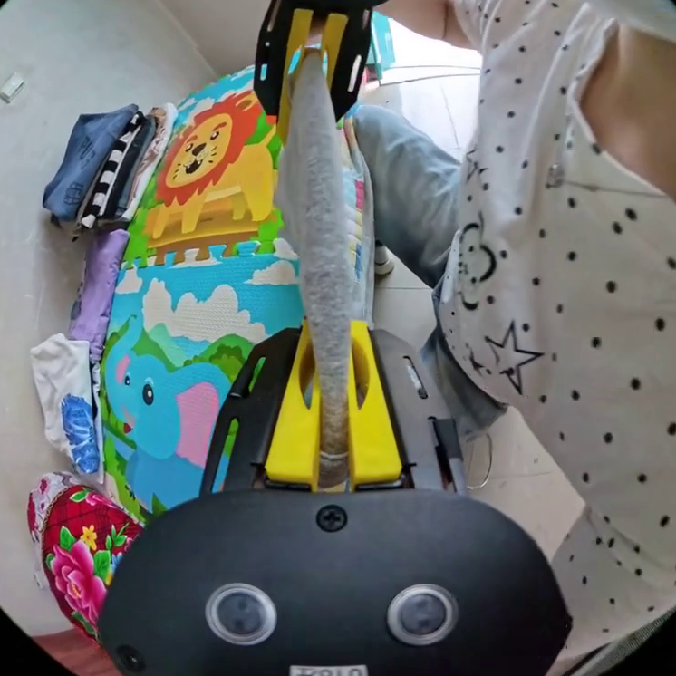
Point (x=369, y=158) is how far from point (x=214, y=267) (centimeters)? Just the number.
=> 43.4
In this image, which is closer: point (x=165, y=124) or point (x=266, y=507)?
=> point (x=266, y=507)
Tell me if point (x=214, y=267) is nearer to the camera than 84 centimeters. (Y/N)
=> Y.
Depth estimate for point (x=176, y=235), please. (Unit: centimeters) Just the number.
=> 56.5
